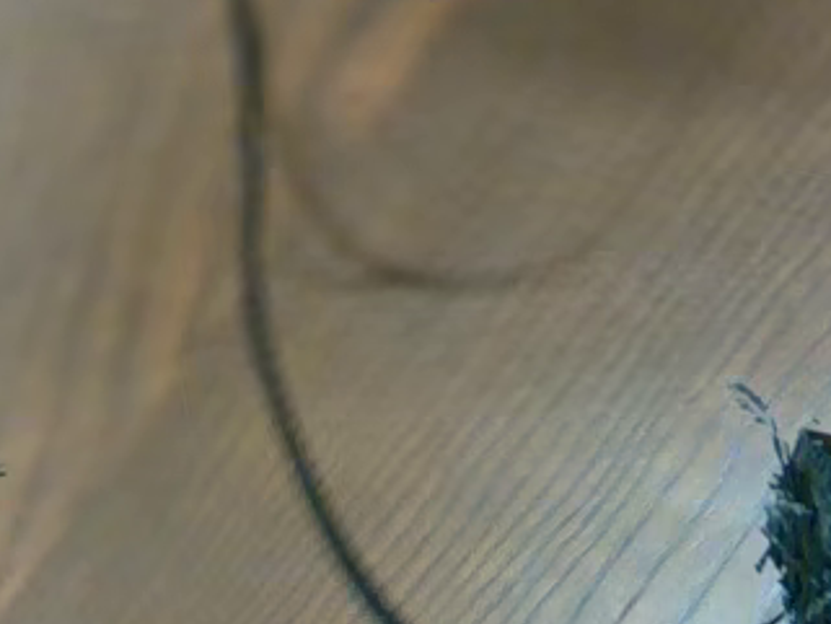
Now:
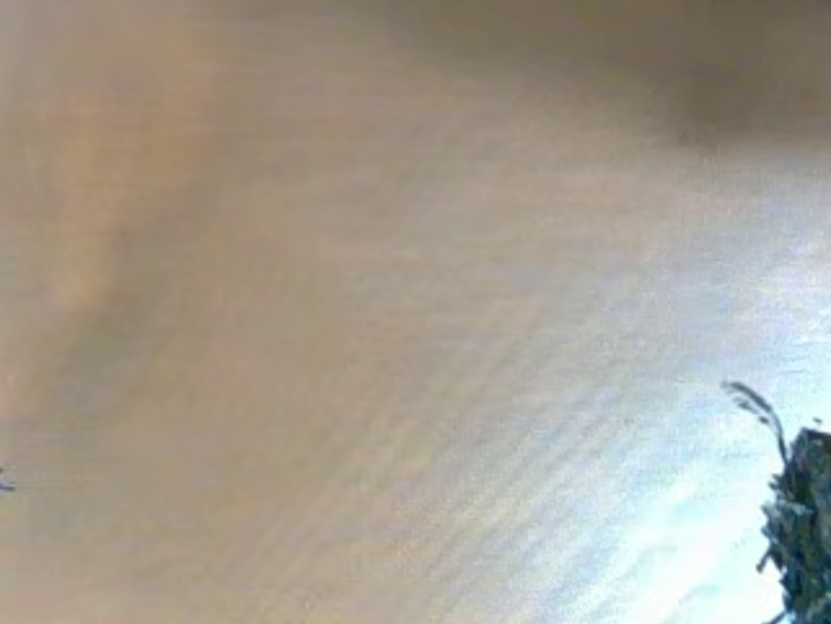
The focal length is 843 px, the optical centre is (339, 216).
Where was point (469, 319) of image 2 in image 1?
[501, 348]
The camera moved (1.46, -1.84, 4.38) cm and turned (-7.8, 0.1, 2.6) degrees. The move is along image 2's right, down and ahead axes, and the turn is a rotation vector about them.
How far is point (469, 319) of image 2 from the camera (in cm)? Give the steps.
In image 1: (501, 348)
Lens distortion: small
With the camera's turn undone = (501, 348) rotated by (7.8, -0.1, -2.6) degrees = (501, 225)
Disparity in y = 225 - 319 = -94 px
Pixels from centre = 225 - 216 = 9 px
Depth = (focal length × move down - pixels from centre × move ahead) / disparity = (843 × (-1.84) - 9 × 4.38) / (-94) = (-1551.12 - 39.42) / (-94) = -1590.54 / (-94) = 16.9 cm
